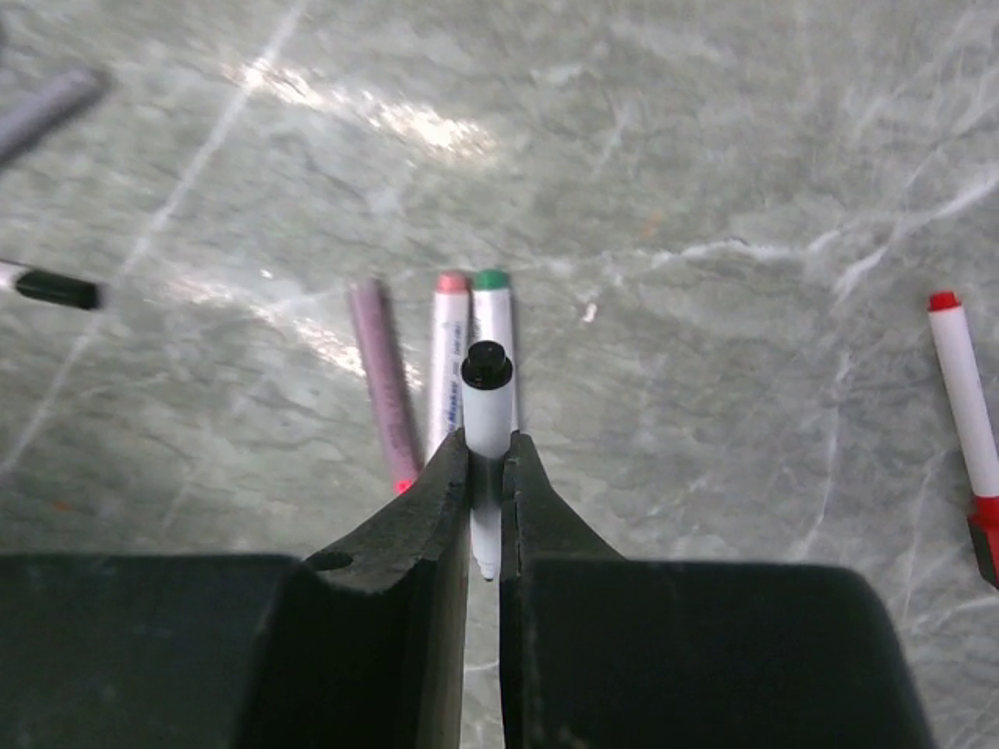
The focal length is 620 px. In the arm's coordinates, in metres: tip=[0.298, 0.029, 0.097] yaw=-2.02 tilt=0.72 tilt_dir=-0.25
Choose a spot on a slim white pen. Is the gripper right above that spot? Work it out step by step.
Slim white pen: at (487, 370)
Spot straight below the gripper: (489, 447)
Offset right in the picture ≈ 0.005 m
Offset up in the picture ≈ 0.022 m
Picture right, in the arm's axes = (cos(yaw), sin(yaw)) = (cos(-2.02), sin(-2.02)) = (-0.434, -0.901)
Picture up, in the arm's axes = (-sin(yaw), cos(yaw)) = (0.901, -0.434)
Move = offset right × picture right + offset up × picture up = 0.005 × (-0.434, -0.901) + 0.022 × (0.901, -0.434) = (0.018, -0.014) m
New position = tip + move = (0.298, 0.029) + (0.018, -0.014) = (0.316, 0.015) m
Distance to move = √(0.018² + (-0.014)²) = 0.023 m
Lined up (within 0.02 m)? 0.023 ≥ 0.02, so no
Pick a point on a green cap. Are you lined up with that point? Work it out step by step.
Green cap: at (490, 280)
Spot straight below the gripper: (489, 447)
Offset right in the picture ≈ -0.017 m
Offset up in the picture ≈ 0.038 m
Picture right, in the arm's axes = (cos(yaw), sin(yaw)) = (cos(-2.02), sin(-2.02)) = (-0.434, -0.901)
Picture up, in the arm's axes = (-sin(yaw), cos(yaw)) = (0.901, -0.434)
Move = offset right × picture right + offset up × picture up = -0.017 × (-0.434, -0.901) + 0.038 × (0.901, -0.434) = (0.042, -0.001) m
New position = tip + move = (0.298, 0.029) + (0.042, -0.001) = (0.340, 0.028) m
Distance to move = √(0.042² + (-0.001)²) = 0.042 m
Lined up (within 0.02 m)? 0.042 ≥ 0.02, so no
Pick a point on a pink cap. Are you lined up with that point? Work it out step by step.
Pink cap: at (453, 281)
Spot straight below the gripper: (489, 447)
Offset right in the picture ≈ -0.030 m
Offset up in the picture ≈ 0.038 m
Picture right, in the arm's axes = (cos(yaw), sin(yaw)) = (cos(-2.02), sin(-2.02)) = (-0.434, -0.901)
Picture up, in the arm's axes = (-sin(yaw), cos(yaw)) = (0.901, -0.434)
Move = offset right × picture right + offset up × picture up = -0.030 × (-0.434, -0.901) + 0.038 × (0.901, -0.434) = (0.047, 0.011) m
New position = tip + move = (0.298, 0.029) + (0.047, 0.011) = (0.345, 0.040) m
Distance to move = √(0.047² + 0.011²) = 0.048 m
Lined up (within 0.02 m)? 0.048 ≥ 0.02, so no
